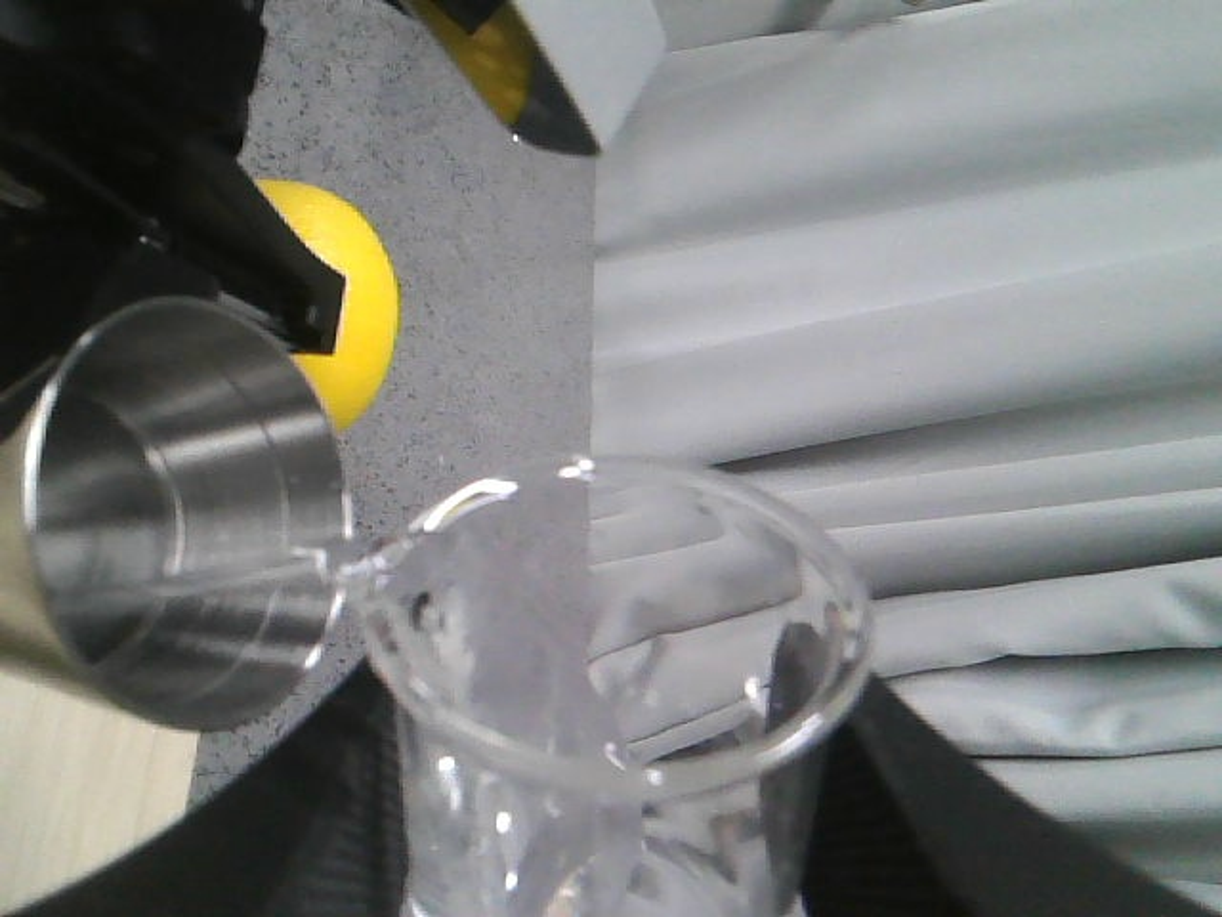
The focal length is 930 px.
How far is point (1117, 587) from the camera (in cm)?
50.5
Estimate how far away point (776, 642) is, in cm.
11.5
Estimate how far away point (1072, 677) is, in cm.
51.1
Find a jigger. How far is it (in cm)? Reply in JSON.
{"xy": [184, 507], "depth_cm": 12.6}
